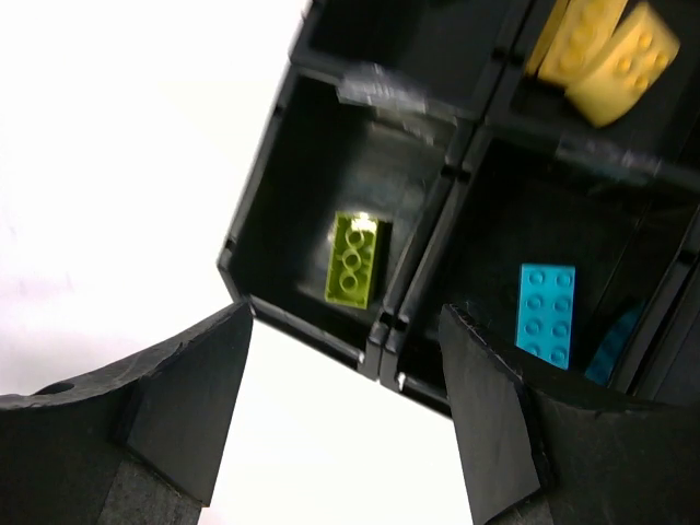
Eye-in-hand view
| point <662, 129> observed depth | 267 mm |
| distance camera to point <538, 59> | 248 mm |
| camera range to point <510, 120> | 217 mm |
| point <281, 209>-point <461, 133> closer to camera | point <461, 133> |
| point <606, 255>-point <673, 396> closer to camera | point <673, 396> |
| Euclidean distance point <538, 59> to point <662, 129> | 94 mm |
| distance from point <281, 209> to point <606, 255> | 219 mm |
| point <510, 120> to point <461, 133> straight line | 25 mm |
